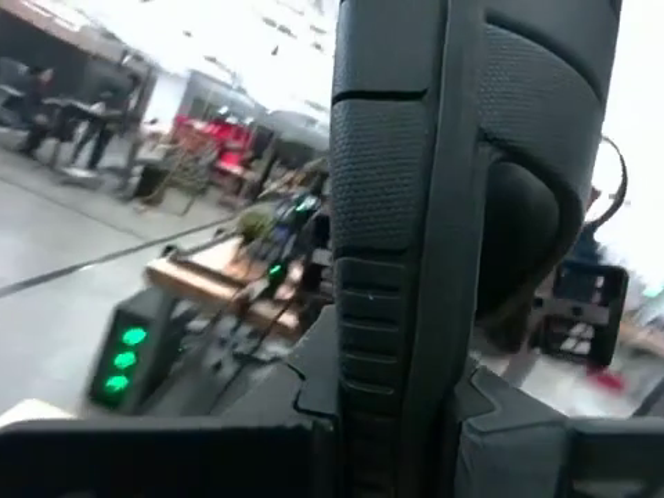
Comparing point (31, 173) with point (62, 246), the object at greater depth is point (31, 173).
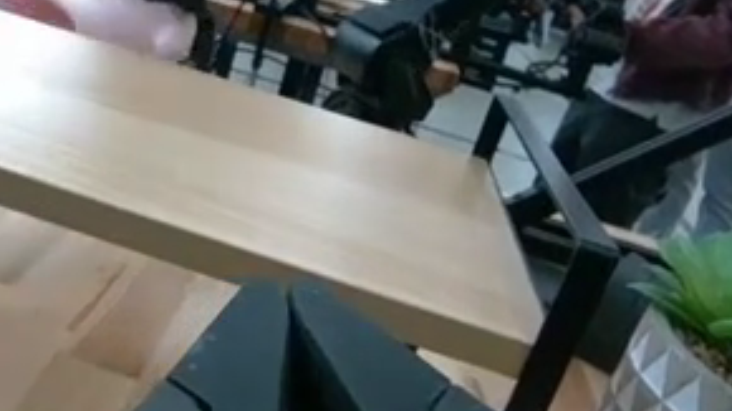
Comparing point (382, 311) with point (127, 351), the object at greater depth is point (127, 351).
